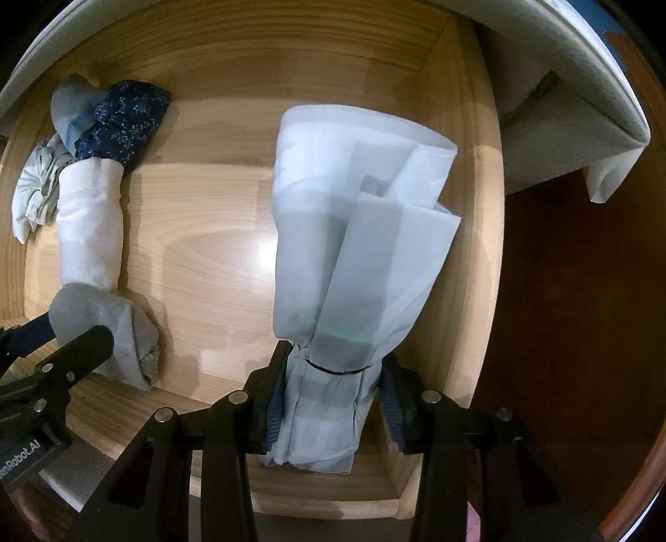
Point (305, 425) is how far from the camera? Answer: Maybe 10.0 centimeters.
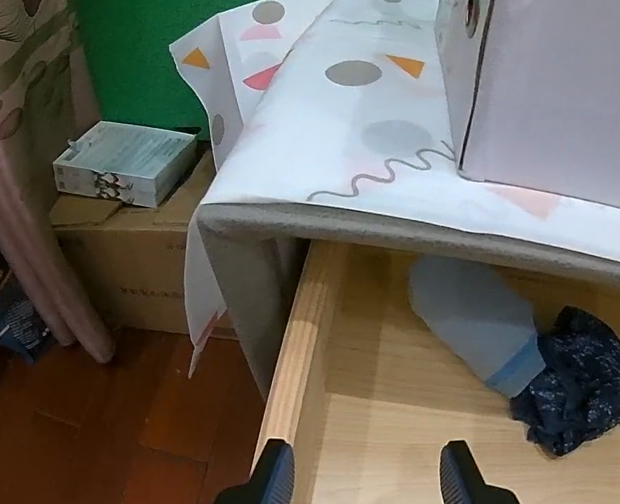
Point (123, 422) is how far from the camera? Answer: Maybe 57.6 centimeters.
